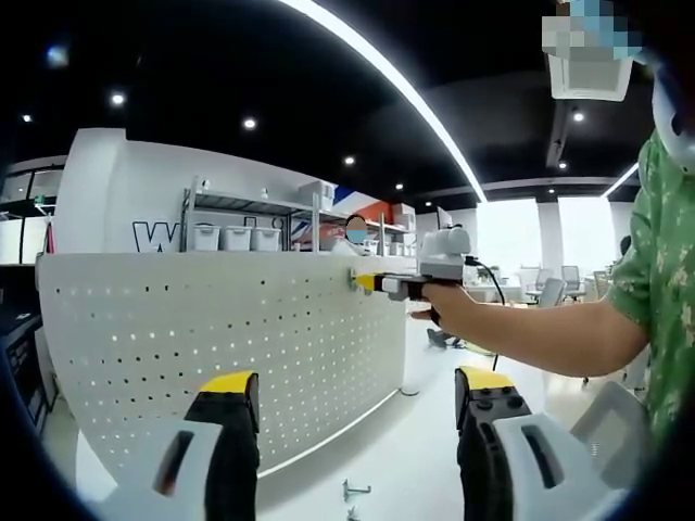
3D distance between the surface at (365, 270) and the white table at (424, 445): 37.9 cm
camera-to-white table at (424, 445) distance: 33.0 cm
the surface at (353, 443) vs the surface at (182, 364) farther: the surface at (353, 443)
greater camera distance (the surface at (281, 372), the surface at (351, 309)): the surface at (351, 309)
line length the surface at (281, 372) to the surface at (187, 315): 16.1 cm
